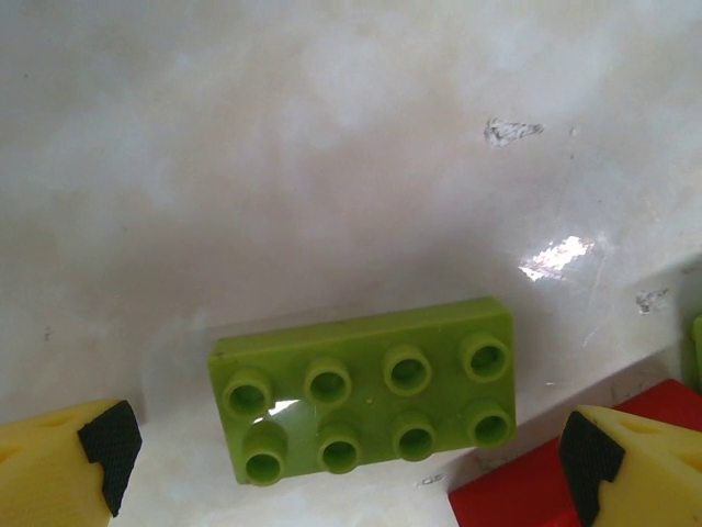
- viewer distance to the lime brick at <368, 390>: 91 millimetres
- viewer distance to the spot at <299, 75>: 83 millimetres
- viewer distance to the red brick at <505, 494>: 101 millimetres
- viewer distance to the spot at <621, 291>: 99 millimetres
- viewer distance to the spot at <158, 184>: 87 millimetres
- viewer distance to the spot at <427, 158>: 89 millimetres
